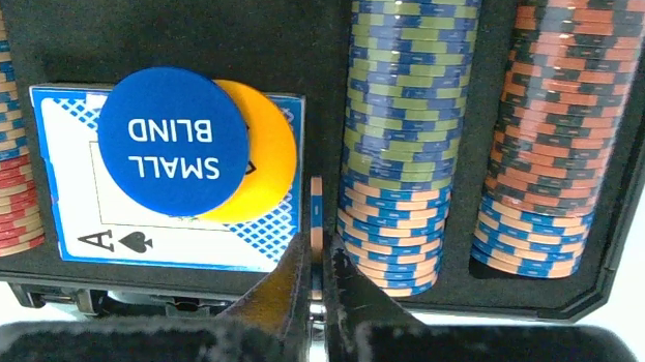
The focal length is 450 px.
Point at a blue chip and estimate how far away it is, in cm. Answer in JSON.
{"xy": [174, 137], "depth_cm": 13.9}
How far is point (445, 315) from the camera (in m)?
0.178
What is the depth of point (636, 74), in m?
0.142
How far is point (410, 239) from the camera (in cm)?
14.9
